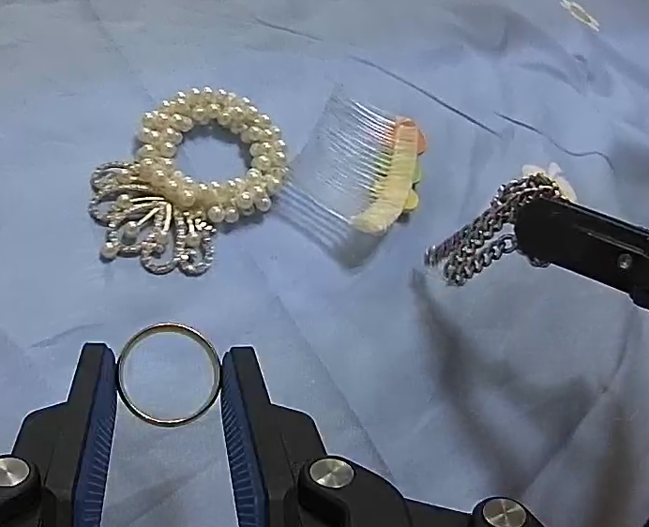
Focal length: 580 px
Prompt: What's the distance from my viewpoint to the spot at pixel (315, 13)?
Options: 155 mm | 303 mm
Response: 303 mm

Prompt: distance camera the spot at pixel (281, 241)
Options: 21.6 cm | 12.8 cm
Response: 21.6 cm

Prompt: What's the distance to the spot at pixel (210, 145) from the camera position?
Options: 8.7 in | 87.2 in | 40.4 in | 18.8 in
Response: 8.7 in

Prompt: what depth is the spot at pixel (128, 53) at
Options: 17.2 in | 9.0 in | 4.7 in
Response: 9.0 in

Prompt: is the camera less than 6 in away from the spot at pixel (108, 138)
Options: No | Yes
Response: No

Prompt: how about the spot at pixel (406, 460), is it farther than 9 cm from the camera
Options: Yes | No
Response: Yes

